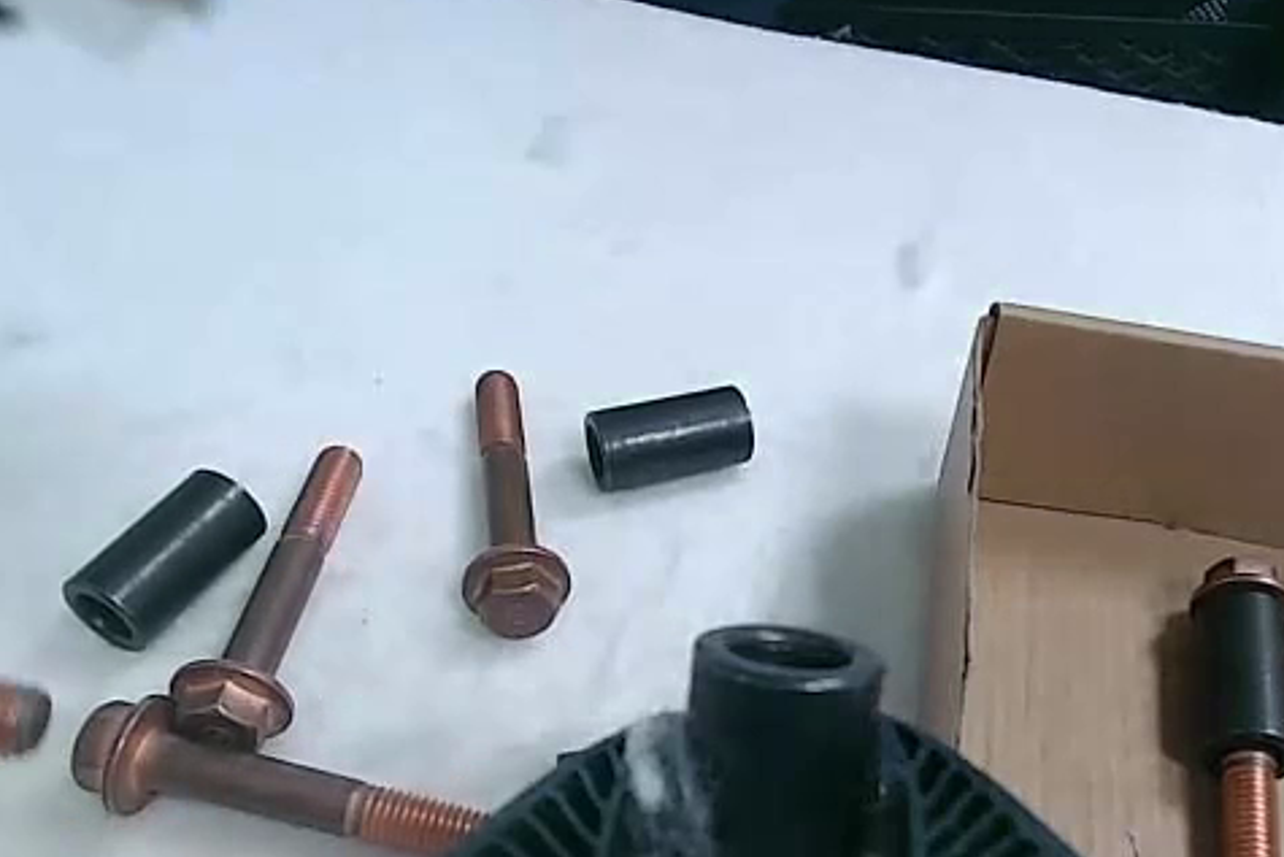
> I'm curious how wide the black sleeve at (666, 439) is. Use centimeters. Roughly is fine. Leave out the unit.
2
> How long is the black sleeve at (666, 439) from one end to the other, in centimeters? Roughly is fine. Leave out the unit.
4
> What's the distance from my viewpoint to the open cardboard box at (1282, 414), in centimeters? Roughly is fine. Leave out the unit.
25
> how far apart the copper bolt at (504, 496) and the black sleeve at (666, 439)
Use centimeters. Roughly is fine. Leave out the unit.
4
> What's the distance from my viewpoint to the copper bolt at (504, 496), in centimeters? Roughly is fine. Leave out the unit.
25
